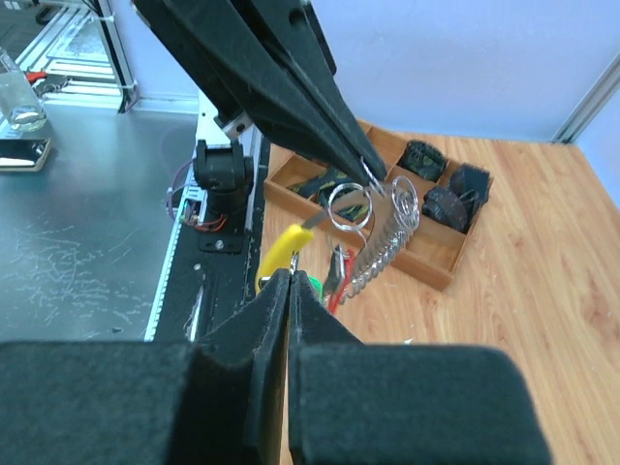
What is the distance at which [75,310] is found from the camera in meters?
0.532

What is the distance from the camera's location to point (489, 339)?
56.3 centimetres

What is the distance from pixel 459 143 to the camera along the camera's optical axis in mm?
833

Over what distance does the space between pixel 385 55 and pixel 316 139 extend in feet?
2.215

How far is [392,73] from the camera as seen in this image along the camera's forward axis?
31.30 inches

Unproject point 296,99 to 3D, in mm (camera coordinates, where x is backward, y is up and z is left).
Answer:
(-171, 59, 5)

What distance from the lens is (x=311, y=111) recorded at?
0.566 ft

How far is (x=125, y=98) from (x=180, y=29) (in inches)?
29.51

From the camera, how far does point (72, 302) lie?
1.765ft

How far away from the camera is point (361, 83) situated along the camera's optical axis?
81.6cm

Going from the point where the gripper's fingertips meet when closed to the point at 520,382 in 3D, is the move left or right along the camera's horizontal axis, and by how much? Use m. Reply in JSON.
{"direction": "right", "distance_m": 0.025}

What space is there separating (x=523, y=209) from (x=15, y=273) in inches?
34.78

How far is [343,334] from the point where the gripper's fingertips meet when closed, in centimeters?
6.6

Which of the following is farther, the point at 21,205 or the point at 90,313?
the point at 21,205

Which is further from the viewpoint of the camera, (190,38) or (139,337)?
(139,337)

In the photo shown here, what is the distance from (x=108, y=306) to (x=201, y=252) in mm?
154

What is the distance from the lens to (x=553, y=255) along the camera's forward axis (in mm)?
669

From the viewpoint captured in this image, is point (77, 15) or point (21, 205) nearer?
point (21, 205)

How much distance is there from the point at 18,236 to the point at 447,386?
0.735 metres

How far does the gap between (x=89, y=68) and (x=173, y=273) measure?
62.2 cm

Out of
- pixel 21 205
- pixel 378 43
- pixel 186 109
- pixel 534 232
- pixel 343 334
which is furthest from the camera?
pixel 186 109

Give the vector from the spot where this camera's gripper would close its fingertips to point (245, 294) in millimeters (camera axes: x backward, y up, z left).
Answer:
(-425, -79, 87)

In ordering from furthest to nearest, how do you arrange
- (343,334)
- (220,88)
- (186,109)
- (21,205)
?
(186,109) > (21,205) > (220,88) > (343,334)

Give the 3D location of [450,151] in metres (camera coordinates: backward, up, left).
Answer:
(-0.814, 0.170, -0.312)

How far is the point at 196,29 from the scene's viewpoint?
151 mm

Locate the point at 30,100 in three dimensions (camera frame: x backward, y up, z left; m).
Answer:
(-0.724, 0.252, 0.537)

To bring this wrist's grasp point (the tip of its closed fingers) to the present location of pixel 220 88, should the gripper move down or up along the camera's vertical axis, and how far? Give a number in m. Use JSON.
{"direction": "up", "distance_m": 0.095}
